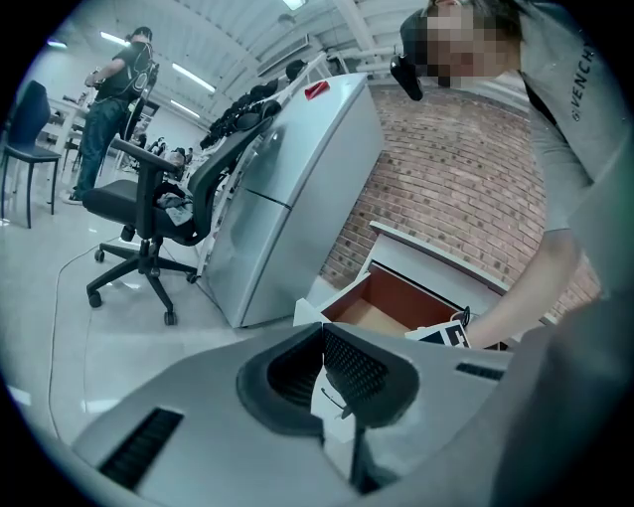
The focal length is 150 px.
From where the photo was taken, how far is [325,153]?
1.889 ft

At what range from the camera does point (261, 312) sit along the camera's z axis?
76.4 centimetres

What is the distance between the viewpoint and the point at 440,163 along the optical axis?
29.02 inches

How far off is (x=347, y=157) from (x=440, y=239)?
703 mm

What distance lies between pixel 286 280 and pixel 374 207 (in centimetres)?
74.9

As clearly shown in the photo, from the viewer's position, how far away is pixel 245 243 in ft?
2.150

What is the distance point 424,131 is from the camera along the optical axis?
2.612 feet

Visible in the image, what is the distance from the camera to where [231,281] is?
68.9 cm

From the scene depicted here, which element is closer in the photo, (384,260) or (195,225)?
(384,260)

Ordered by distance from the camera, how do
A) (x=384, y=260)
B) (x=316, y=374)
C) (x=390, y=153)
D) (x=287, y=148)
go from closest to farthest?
(x=316, y=374) → (x=384, y=260) → (x=287, y=148) → (x=390, y=153)

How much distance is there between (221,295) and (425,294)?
2.995 ft

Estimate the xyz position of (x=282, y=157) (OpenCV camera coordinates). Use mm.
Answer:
(-160, -445, 612)

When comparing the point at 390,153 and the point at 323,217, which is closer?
the point at 323,217

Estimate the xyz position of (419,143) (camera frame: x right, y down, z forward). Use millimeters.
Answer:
(760, -812, 818)

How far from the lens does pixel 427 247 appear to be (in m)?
0.290

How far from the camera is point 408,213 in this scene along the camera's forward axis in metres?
0.839

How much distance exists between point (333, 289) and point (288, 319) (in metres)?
0.382

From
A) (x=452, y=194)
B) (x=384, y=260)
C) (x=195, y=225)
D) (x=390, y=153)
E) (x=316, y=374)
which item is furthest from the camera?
(x=390, y=153)

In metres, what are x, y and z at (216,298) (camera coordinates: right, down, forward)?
(-0.586, 0.265, 0.759)

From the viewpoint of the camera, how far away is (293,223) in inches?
25.28

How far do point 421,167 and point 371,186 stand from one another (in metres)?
0.386

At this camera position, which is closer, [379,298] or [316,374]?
[316,374]

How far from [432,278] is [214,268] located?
1.049m
